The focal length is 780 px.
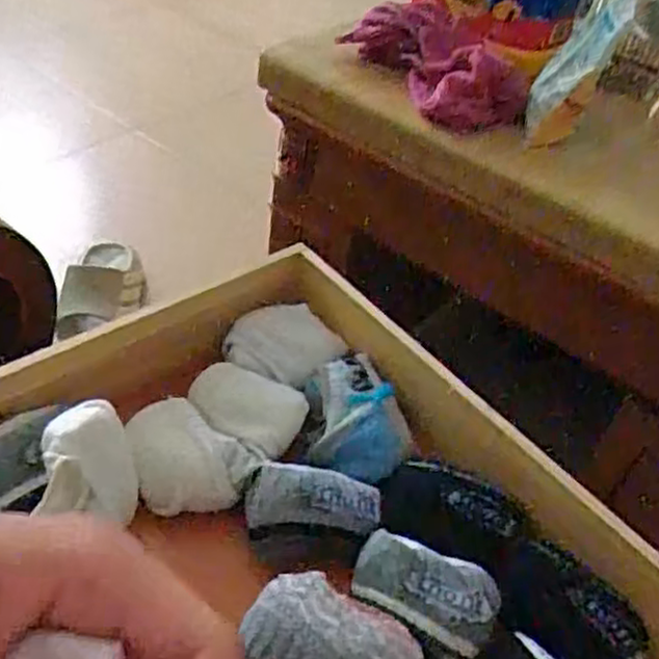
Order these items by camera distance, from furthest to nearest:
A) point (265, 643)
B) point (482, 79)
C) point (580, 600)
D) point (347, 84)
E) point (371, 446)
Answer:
point (347, 84)
point (482, 79)
point (371, 446)
point (580, 600)
point (265, 643)

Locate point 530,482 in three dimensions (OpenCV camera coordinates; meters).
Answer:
(0.126, 0.096, 0.488)

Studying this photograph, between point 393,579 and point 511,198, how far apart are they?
0.422 m

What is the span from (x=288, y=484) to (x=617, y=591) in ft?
0.667

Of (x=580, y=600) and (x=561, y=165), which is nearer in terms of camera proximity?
(x=580, y=600)

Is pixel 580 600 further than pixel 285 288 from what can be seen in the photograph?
No

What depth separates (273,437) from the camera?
0.537 metres

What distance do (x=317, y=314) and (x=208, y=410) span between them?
109 mm

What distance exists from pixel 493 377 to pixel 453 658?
424 millimetres

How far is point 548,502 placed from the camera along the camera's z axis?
0.480 metres

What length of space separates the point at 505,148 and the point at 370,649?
0.601 m

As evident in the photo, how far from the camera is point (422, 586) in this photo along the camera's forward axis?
449mm

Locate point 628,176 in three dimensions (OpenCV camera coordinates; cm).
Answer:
(35.5, -18.2, 92.2)

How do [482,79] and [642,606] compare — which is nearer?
[642,606]

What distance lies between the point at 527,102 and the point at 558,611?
22.80 inches

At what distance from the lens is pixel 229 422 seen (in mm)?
536

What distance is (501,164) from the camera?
846 millimetres

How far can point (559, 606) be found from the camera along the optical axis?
17.95 inches

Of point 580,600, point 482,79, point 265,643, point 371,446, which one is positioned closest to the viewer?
point 265,643

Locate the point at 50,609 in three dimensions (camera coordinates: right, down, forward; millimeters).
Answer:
(-81, 81, 225)

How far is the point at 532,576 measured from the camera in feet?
1.536

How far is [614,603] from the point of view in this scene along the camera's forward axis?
44.8 centimetres

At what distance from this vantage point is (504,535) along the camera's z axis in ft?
1.592
